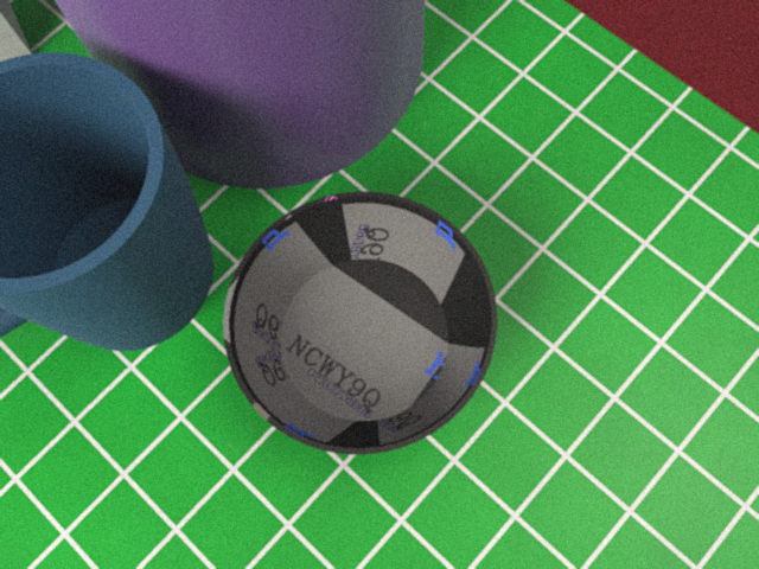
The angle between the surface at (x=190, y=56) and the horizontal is 90 degrees.
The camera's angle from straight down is 19 degrees.
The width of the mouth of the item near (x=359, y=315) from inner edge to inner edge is 83 mm.
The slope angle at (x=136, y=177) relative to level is 84 degrees.
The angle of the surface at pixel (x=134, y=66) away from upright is 0 degrees.
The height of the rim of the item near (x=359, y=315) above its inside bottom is 25 mm.
